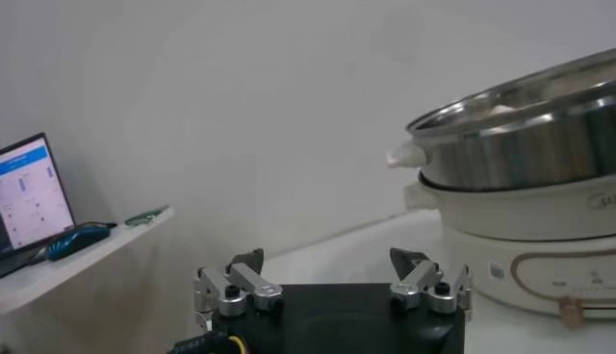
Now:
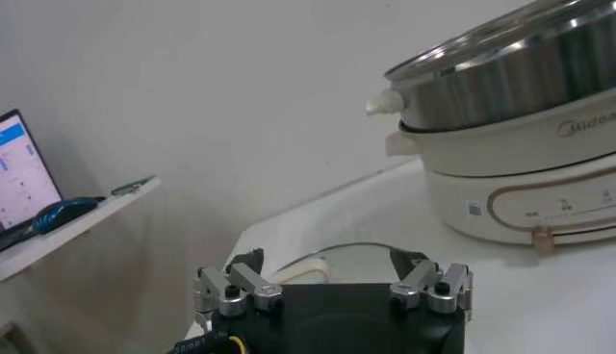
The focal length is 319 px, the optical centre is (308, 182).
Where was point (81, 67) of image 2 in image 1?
[109, 97]
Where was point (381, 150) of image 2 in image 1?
[397, 198]
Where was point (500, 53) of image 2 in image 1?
[527, 124]
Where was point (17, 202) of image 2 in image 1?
[30, 223]
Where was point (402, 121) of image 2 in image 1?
[422, 174]
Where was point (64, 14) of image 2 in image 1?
[100, 48]
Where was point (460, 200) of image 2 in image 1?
[482, 261]
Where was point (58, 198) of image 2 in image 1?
[70, 222]
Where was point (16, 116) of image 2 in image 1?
[42, 139]
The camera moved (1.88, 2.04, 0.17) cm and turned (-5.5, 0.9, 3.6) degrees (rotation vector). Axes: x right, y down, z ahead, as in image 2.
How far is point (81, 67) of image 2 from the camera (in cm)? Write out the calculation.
Match in image 1: (109, 97)
Lens distortion: small
Without the rotation = (109, 97) rotated by (5.5, -0.9, -3.6) degrees = (90, 76)
Disparity in x = 90 − 81 = 9 px, too small to triangulate
Depth ≈ 73.8 cm
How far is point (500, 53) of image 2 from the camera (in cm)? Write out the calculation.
Match in image 1: (527, 124)
Lens distortion: small
Without the rotation = (527, 124) rotated by (5.5, -0.9, -3.6) degrees = (520, 79)
Disparity in y = 79 − 53 = 26 px
Pixels from centre = 79 − 182 = -103 px
Depth = (focal length × move down − pixels from centre × move ahead) / disparity = (319 × 2.04 − (-103) × 0.17) / 26 = (650.76 − (-17.51)) / 26 = 668.27 / 26 = 25.7 cm
